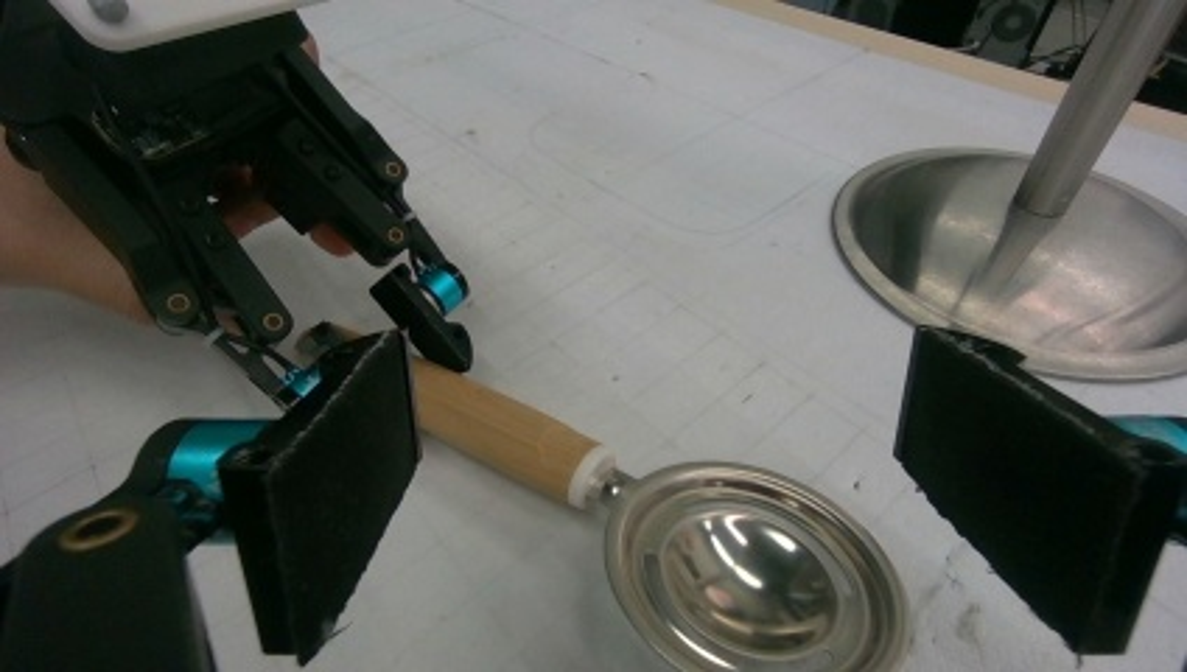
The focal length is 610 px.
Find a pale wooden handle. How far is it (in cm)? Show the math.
Pixel: (522, 441)
Opposite edges: (487, 462), (517, 402)
Size in pixels = √((517 − 487)² + (462 − 402)²) = 67 px
Physical size ≈ 1.9 cm
Distance from the camera = focal length × physical size ÷ size in pixels = 610 × 1.9 ÷ 67 = 17.3 cm
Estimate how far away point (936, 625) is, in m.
0.149
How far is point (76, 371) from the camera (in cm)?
22.6
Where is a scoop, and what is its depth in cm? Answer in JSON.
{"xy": [757, 583], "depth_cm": 14.8}
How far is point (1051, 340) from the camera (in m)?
0.207
